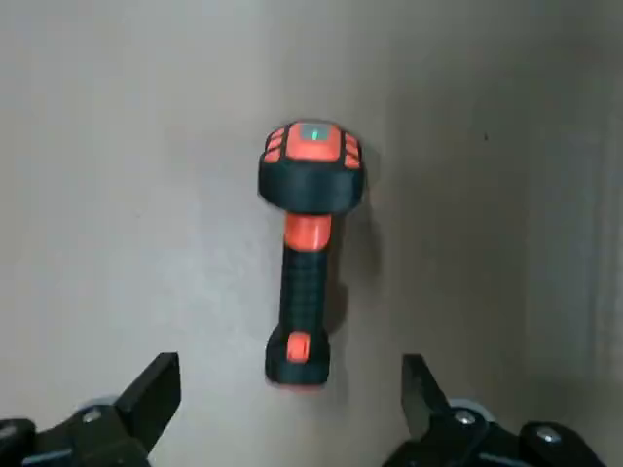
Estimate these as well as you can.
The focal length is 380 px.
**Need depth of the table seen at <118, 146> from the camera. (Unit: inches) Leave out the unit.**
12.3

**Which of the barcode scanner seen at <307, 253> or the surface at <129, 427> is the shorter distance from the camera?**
surface at <129, 427>

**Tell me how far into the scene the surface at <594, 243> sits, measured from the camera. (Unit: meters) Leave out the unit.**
0.323

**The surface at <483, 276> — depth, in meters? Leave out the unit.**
0.327

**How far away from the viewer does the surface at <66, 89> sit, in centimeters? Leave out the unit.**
30.7

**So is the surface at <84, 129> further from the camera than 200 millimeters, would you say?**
Yes

